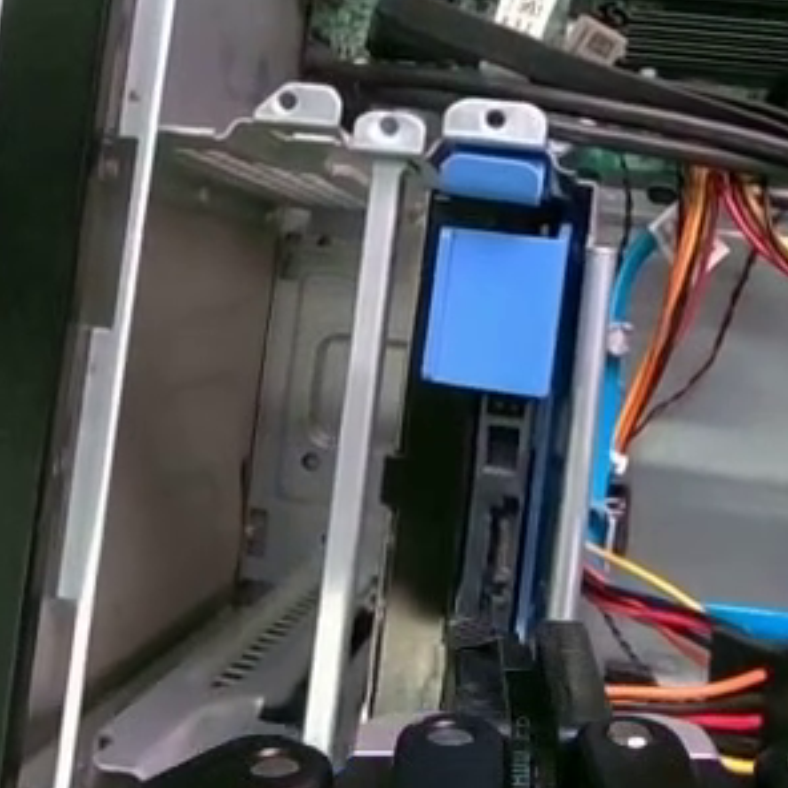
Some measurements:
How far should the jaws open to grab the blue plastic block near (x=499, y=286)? 0.021 m.
